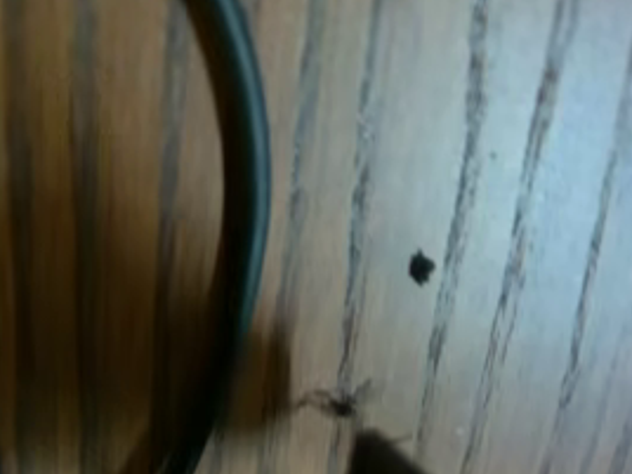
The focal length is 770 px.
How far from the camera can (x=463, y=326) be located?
10.9cm

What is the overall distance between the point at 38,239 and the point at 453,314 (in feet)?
0.182

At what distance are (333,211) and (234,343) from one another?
0.021 m

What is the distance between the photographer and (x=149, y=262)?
0.306 ft

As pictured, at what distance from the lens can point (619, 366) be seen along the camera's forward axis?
11.8 centimetres

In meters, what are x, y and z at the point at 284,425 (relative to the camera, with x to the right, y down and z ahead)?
(-0.005, 0.026, 0.108)

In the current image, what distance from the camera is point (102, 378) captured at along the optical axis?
0.098 m

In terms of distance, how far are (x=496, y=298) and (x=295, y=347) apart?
0.028m

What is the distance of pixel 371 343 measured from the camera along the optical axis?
106 millimetres

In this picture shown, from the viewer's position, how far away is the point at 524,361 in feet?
0.374

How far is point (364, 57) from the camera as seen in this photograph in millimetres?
90

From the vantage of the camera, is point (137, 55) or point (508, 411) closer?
point (137, 55)

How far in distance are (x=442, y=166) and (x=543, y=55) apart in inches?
0.69

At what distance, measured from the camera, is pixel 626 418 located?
4.84 inches

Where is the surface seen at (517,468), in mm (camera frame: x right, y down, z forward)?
(29, 34, 122)

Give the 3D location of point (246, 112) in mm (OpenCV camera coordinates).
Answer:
(-8, -14, 88)

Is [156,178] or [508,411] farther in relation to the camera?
[508,411]

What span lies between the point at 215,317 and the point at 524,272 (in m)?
0.041

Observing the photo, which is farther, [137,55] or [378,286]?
[378,286]

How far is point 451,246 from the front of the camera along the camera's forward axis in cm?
10.3

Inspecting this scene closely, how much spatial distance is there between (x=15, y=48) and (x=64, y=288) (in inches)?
1.19
